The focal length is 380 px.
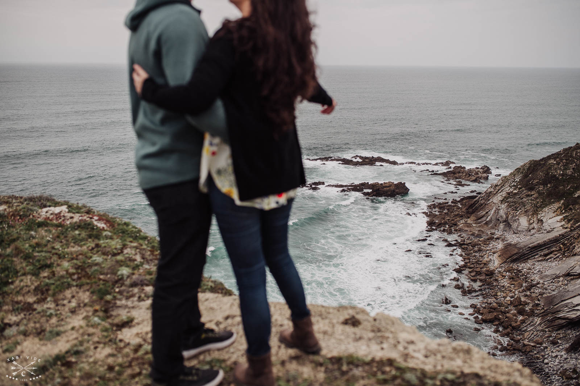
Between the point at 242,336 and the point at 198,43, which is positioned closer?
the point at 198,43

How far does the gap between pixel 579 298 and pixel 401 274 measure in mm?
7314

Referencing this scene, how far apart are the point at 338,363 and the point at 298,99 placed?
2.26 metres

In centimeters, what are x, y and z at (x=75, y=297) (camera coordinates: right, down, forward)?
(-262, 128, 467)

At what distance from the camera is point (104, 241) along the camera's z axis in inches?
244

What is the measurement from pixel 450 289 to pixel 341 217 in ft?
33.7

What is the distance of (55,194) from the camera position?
3391 centimetres

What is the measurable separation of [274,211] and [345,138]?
54.8m

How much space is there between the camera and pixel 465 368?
3340 millimetres

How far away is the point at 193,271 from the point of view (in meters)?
2.66

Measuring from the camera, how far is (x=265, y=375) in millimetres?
2795

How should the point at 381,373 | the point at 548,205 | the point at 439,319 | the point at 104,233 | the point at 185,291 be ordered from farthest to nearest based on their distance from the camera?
1. the point at 548,205
2. the point at 439,319
3. the point at 104,233
4. the point at 381,373
5. the point at 185,291

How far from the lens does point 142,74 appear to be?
2.27 m

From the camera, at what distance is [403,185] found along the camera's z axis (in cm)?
3191

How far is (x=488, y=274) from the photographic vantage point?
62.1 ft

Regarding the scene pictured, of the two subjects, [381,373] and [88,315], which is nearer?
[381,373]

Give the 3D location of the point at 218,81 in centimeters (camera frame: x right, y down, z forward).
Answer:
(-38, -59, 204)

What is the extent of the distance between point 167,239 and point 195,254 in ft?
0.69

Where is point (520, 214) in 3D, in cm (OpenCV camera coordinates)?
(1330, 126, 2205)

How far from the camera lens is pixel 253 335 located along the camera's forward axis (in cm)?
264

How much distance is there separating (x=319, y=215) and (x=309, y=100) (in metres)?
25.1

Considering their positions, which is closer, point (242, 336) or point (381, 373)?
point (381, 373)

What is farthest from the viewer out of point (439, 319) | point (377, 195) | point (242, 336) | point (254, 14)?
point (377, 195)
